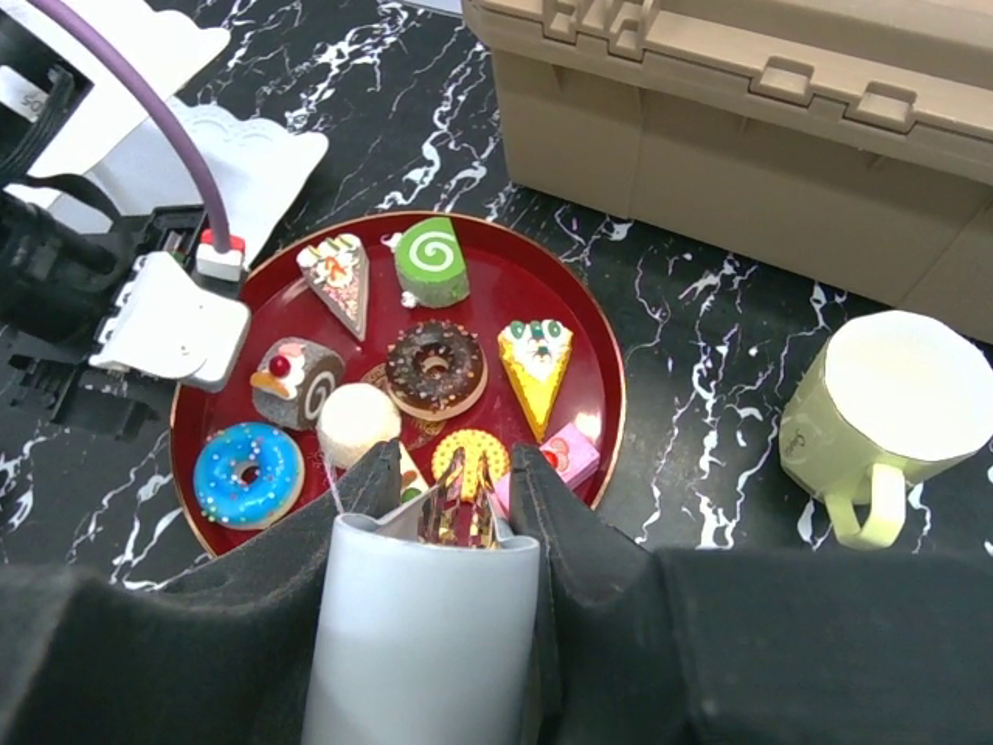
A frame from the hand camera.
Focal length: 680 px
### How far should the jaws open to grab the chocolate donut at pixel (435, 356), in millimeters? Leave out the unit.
67

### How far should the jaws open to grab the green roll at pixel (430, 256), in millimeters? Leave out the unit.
47

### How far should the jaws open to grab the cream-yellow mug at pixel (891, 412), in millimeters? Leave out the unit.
77

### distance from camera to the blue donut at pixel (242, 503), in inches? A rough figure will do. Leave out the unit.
16

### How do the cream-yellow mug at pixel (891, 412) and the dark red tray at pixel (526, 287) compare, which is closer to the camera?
cream-yellow mug

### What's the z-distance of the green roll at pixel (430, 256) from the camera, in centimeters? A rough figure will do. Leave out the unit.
48

